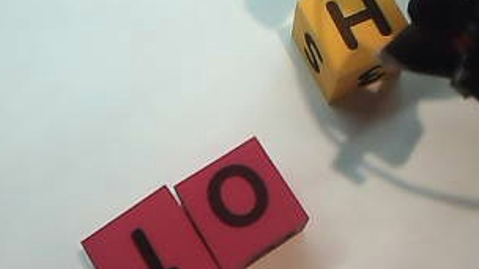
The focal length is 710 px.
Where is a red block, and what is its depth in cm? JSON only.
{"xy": [243, 208], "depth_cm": 36.5}
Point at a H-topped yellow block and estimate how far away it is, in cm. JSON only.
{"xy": [344, 22], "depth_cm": 39.6}
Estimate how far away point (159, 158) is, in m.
0.429
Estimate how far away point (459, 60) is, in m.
0.313
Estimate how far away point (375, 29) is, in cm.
39.5
